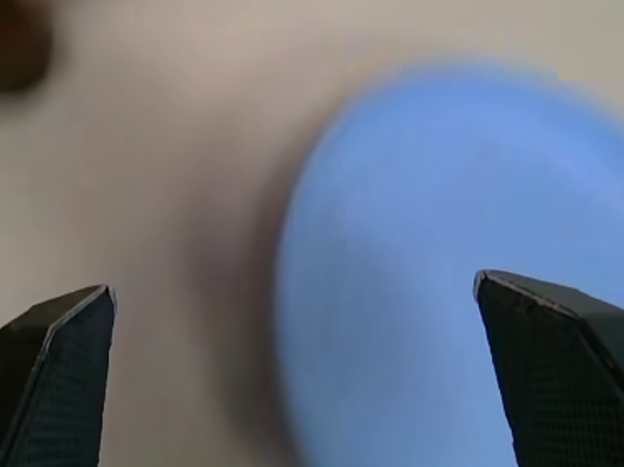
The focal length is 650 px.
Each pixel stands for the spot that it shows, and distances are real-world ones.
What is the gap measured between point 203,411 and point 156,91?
0.093 m

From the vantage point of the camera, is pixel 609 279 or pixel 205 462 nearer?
pixel 205 462

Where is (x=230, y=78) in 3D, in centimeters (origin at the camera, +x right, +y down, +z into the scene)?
(-2.6, -4.8, 20.4)

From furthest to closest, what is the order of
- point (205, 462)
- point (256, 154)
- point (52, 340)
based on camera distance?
point (256, 154)
point (205, 462)
point (52, 340)

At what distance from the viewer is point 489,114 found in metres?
0.234

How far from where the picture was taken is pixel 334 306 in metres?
0.173

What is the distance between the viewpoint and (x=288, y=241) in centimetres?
17.4

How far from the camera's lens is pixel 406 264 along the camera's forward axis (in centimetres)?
19.4

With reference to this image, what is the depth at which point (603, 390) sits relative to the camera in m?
0.073

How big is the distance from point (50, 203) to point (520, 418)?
0.403ft

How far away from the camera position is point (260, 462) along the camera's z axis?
0.154 metres

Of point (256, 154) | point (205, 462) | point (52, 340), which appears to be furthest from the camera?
point (256, 154)

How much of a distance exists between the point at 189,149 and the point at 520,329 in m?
0.120

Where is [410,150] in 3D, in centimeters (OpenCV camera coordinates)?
(3.0, -2.6, 21.1)

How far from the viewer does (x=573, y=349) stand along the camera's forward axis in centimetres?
7.9

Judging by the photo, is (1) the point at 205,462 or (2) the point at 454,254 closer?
(1) the point at 205,462

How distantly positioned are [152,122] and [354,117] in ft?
0.195

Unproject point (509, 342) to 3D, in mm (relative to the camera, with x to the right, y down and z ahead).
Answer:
(28, 16, 96)

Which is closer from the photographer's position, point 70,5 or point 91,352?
point 91,352

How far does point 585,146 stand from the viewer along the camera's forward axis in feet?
0.822

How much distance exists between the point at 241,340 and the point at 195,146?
0.194 ft

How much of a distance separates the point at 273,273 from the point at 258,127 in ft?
0.156

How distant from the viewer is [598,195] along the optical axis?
0.253m
